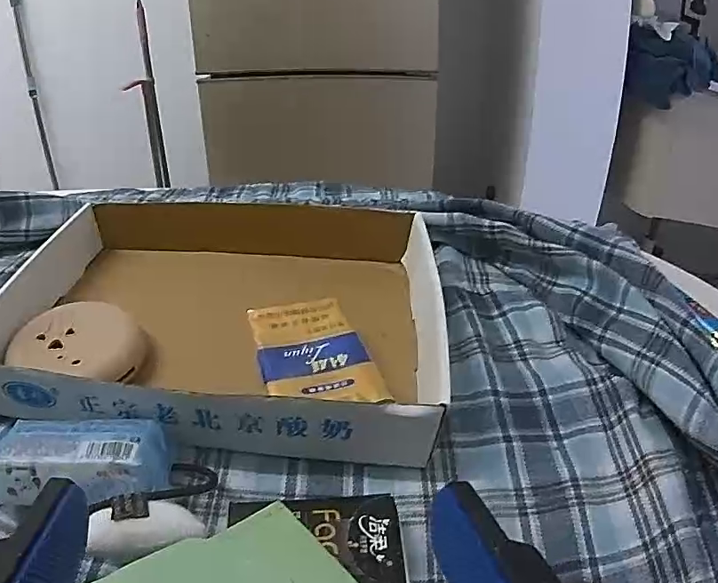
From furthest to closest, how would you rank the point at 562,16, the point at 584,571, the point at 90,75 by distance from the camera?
the point at 90,75 > the point at 562,16 > the point at 584,571

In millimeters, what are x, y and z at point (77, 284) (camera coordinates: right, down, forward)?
(-194, -7, 344)

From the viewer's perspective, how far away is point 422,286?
318 millimetres

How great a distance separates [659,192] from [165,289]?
1433mm

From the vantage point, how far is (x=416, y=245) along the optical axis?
0.353 metres

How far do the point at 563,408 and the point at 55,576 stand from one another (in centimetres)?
25.8

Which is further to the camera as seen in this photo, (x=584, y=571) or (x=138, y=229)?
(x=138, y=229)

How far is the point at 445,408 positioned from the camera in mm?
218

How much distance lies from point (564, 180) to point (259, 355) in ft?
4.141

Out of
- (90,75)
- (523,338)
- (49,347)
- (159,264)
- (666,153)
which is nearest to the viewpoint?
(49,347)

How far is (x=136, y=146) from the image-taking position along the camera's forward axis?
167.2 cm

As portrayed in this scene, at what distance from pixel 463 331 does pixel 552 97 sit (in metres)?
1.101

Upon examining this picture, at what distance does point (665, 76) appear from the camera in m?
1.141

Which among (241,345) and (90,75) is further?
(90,75)

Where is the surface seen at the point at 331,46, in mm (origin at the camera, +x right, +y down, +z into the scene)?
(-39, -522, 1084)

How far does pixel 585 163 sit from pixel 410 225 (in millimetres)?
1127

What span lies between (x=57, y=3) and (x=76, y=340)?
5.462 feet

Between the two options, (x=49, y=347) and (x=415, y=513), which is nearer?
(x=415, y=513)

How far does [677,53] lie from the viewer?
111.4 cm

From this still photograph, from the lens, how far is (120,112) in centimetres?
160.4

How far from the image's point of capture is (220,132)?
117.9 centimetres

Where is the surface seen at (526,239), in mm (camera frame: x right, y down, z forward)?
(119, -38, 372)

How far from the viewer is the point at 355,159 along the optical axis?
1227mm
